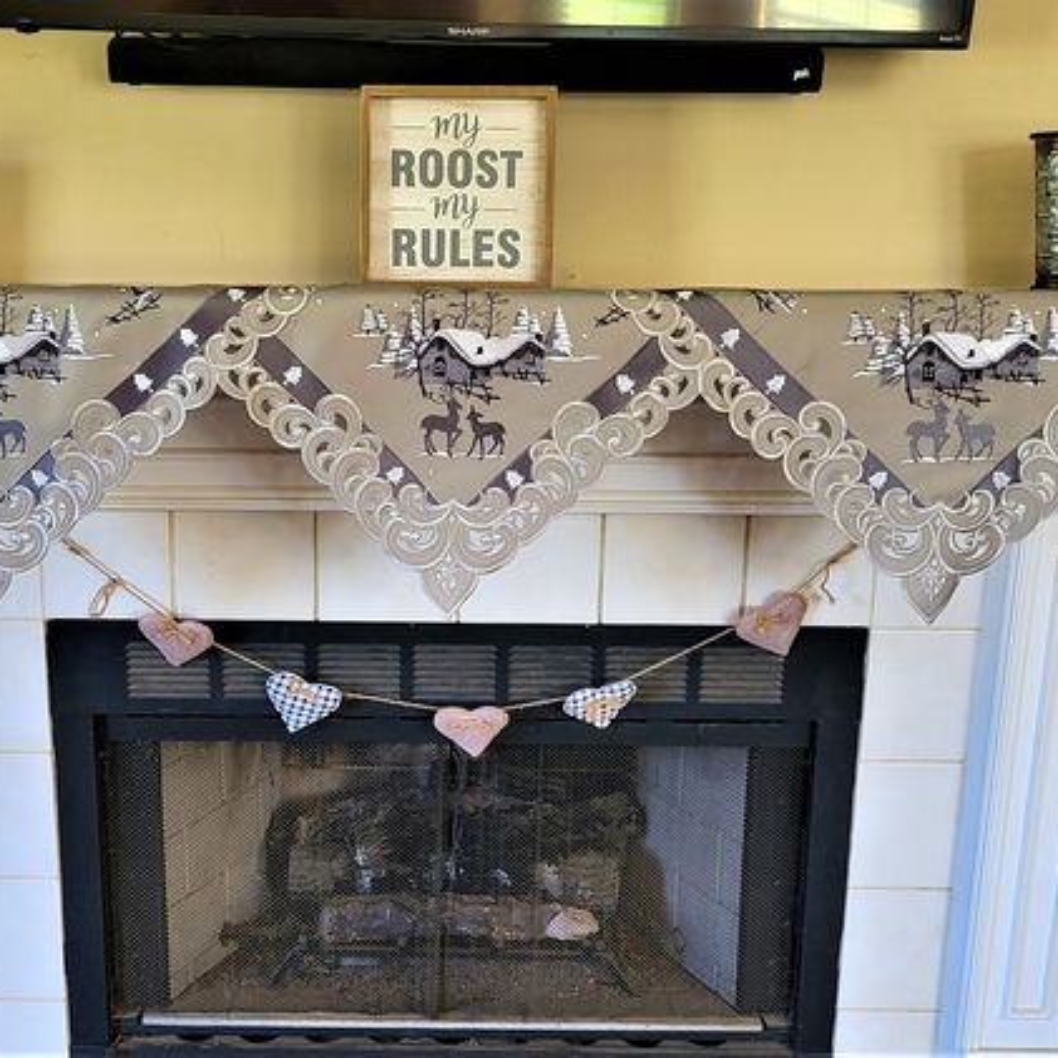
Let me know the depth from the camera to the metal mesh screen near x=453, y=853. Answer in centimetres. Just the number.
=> 210.7
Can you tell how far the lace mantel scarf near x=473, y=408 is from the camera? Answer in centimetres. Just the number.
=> 159.0
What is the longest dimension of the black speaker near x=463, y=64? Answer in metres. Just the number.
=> 0.841
